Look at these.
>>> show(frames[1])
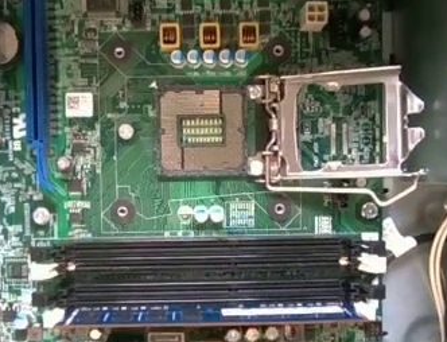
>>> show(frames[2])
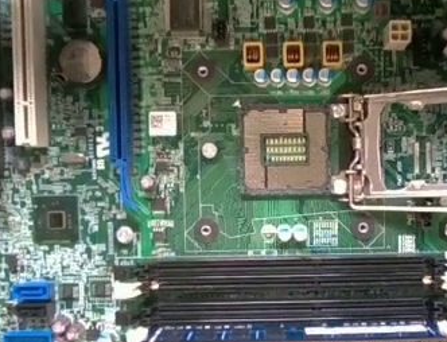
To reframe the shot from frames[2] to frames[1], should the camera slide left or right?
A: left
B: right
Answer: B
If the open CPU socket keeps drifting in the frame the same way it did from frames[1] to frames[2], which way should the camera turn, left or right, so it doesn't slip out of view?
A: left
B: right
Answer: B
